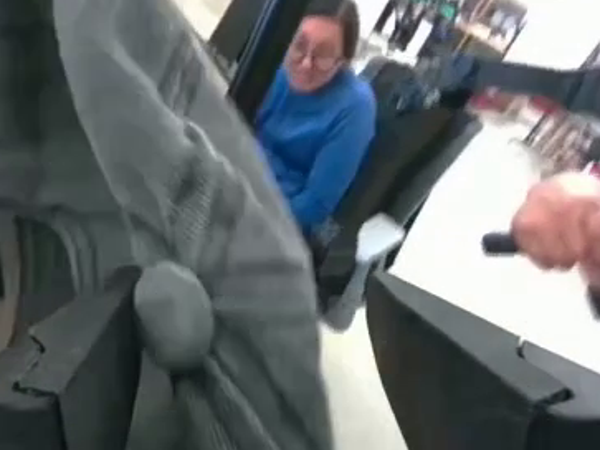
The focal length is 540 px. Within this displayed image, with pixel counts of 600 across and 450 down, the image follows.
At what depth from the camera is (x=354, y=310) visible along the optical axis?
1632mm

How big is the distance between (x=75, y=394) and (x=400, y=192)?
1512mm

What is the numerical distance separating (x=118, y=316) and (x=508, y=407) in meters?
0.055

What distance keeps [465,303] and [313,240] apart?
2396 mm

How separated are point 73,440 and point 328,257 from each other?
0.778 meters

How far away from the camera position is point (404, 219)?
1570 millimetres

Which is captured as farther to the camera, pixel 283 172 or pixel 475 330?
pixel 283 172

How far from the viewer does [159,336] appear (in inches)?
3.68

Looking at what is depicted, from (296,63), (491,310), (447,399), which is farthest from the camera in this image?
(491,310)

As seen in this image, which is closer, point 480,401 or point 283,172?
point 480,401

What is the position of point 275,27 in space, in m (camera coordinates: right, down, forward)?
(-0.027, -0.210, 0.562)

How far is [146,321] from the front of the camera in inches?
3.70

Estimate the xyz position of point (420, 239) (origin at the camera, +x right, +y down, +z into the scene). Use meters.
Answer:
(0.722, 0.082, 3.453)

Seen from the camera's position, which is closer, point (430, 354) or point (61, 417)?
point (61, 417)

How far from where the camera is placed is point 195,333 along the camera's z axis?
9.5cm

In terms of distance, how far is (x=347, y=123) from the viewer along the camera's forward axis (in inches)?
48.84

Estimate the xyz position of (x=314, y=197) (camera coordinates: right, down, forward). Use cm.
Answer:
(2.9, -6.4, 125.7)

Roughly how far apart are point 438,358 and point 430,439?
0.014 m

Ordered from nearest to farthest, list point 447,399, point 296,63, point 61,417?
point 61,417 < point 447,399 < point 296,63

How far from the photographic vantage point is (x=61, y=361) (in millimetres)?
65

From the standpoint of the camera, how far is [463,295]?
10.284ft

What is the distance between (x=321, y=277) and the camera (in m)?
0.867

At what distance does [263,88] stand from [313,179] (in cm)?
67.0
